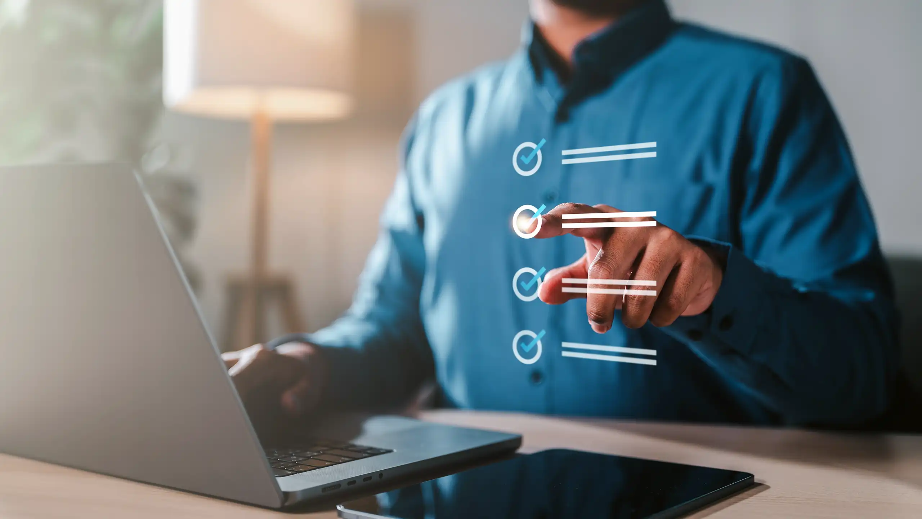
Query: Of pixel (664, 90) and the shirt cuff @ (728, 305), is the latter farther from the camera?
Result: no
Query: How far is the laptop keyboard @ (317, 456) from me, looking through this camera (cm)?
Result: 84.5 centimetres
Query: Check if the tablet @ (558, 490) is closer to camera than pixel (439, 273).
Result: yes
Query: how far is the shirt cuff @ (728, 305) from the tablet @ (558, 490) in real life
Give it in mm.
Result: 215 millimetres
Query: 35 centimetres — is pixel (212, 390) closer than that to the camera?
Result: no
